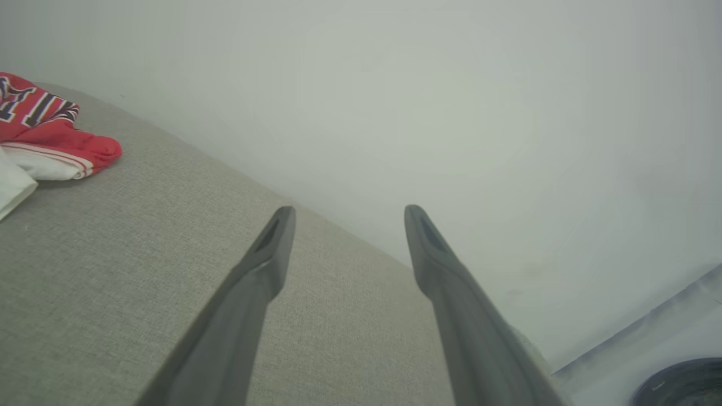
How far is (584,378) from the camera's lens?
3.104ft

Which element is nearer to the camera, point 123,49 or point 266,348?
point 266,348

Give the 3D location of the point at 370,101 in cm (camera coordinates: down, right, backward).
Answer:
(-19.1, 2.2, -55.9)

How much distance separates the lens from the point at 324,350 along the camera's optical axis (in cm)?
27.0

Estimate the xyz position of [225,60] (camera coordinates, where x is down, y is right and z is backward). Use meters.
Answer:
(-0.256, -0.254, -0.512)

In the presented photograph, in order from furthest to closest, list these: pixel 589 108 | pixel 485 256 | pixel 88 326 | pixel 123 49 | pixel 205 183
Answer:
pixel 485 256, pixel 589 108, pixel 123 49, pixel 205 183, pixel 88 326

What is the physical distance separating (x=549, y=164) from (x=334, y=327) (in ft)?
2.07

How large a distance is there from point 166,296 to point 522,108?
2.238 ft

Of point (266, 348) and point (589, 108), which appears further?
point (589, 108)

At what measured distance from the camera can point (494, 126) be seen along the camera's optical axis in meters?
0.60

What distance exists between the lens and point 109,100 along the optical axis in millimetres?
528

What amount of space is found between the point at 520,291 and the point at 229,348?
0.95 meters

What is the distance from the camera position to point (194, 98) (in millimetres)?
537

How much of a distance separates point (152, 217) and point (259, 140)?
1.106ft

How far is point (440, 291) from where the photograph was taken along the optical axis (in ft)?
0.24

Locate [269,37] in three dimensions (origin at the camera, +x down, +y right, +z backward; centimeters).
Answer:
(-29.2, -16.7, -50.1)

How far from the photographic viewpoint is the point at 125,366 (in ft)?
0.56

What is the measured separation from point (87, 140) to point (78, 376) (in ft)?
0.73

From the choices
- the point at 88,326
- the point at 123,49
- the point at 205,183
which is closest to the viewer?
the point at 88,326

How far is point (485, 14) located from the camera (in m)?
0.50

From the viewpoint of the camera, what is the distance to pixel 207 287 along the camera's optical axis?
248mm

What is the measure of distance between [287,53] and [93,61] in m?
0.38

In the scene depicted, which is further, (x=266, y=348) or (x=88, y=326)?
(x=266, y=348)
